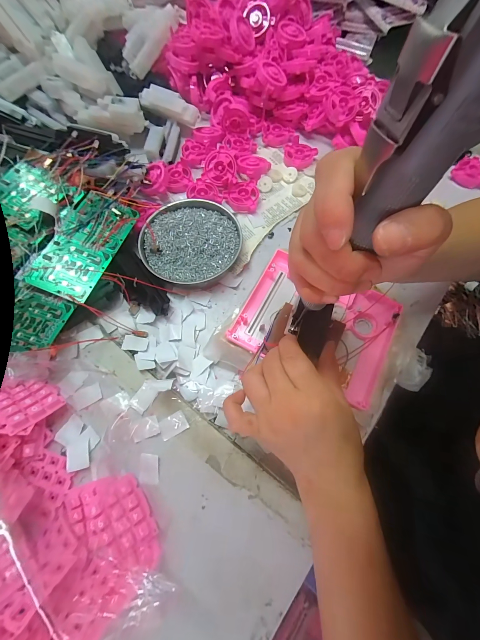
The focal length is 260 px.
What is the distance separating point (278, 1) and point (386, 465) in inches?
27.63

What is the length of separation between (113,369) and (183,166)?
1.065 feet

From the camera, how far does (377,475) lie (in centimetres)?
32.1

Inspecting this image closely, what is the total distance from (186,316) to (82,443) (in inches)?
6.92

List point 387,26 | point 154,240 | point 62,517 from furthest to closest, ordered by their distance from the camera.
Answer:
point 387,26
point 154,240
point 62,517

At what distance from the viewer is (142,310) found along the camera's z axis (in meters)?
0.34

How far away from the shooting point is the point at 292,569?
0.24 metres

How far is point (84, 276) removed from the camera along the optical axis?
306 mm

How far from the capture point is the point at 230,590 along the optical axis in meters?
0.24

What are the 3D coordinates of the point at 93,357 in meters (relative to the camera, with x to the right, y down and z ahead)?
(-0.173, 0.045, 0.310)

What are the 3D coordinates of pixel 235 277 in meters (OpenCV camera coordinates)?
(-0.006, -0.059, 0.361)

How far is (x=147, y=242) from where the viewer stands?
1.176 feet

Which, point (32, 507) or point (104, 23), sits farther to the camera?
point (104, 23)

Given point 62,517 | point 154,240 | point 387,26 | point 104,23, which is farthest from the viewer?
point 387,26

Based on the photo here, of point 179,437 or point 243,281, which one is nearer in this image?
point 179,437

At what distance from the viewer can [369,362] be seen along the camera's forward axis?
0.955ft

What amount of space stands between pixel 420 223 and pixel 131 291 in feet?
1.00

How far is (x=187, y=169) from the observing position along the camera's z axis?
416mm

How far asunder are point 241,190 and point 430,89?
13.08 inches

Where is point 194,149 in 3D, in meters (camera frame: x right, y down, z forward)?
(-0.073, -0.275, 0.423)

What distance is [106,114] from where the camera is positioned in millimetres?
397

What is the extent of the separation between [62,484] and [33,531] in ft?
0.14

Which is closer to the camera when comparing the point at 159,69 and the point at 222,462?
the point at 222,462
